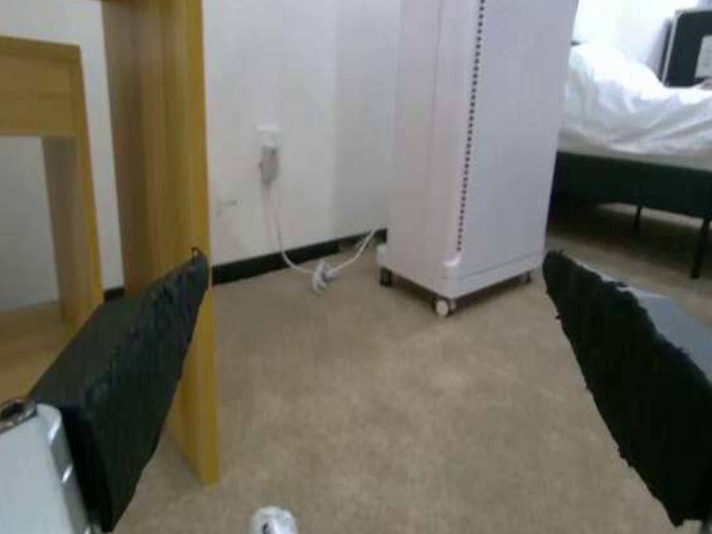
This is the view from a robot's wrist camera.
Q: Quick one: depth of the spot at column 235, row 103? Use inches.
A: approximately 49.8 inches
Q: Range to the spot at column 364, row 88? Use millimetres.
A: approximately 1605 millimetres
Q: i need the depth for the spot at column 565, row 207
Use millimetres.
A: approximately 2672 millimetres
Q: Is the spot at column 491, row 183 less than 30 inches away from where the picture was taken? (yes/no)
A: no
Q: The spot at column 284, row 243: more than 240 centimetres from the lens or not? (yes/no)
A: no
